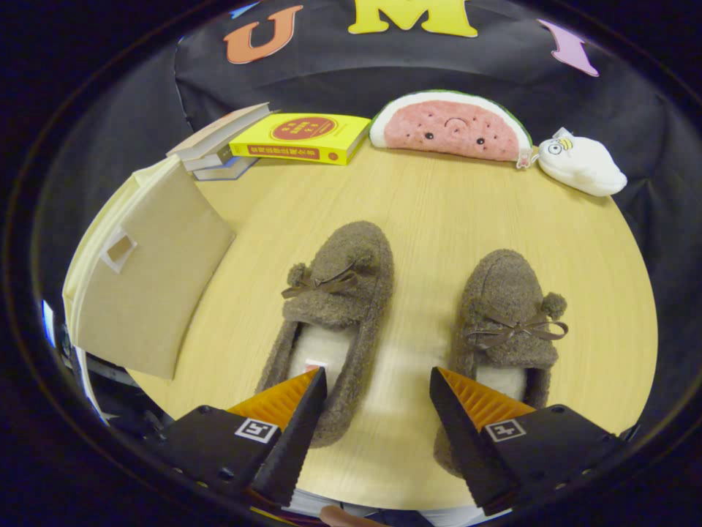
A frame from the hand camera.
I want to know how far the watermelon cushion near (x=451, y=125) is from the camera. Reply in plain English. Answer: Seen from the camera, the watermelon cushion near (x=451, y=125) lies at a depth of 31.0 cm.
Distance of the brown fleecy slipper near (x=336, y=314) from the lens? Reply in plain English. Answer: The brown fleecy slipper near (x=336, y=314) lies at roughly 15.7 cm from the camera.
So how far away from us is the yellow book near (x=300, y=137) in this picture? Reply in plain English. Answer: From where the picture was taken, the yellow book near (x=300, y=137) is about 39.1 cm away.
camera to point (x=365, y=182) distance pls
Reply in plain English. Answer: From where the picture was taken, point (x=365, y=182) is about 35.6 cm away.
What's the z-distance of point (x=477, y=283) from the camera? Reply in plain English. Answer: Relative to the camera, point (x=477, y=283) sits at a depth of 17.8 cm.
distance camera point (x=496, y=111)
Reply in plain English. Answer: Seen from the camera, point (x=496, y=111) lies at a depth of 26.8 cm.
